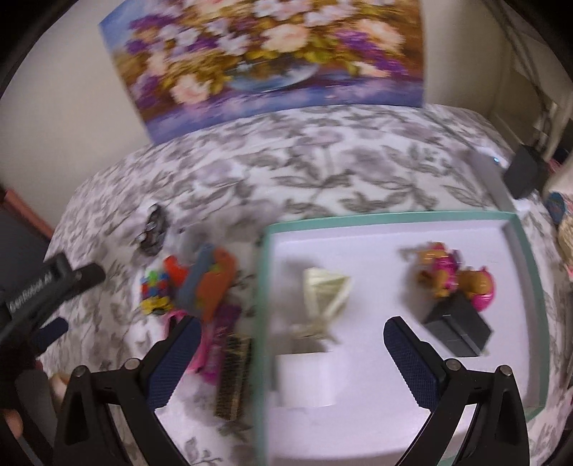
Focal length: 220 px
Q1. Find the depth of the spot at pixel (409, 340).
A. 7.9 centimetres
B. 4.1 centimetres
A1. A.

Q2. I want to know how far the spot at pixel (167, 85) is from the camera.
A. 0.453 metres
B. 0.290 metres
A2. B.

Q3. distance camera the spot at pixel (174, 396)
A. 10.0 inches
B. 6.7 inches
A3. B.

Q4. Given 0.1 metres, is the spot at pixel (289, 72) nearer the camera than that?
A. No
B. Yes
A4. A.

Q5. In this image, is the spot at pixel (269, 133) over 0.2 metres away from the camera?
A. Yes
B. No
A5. A.

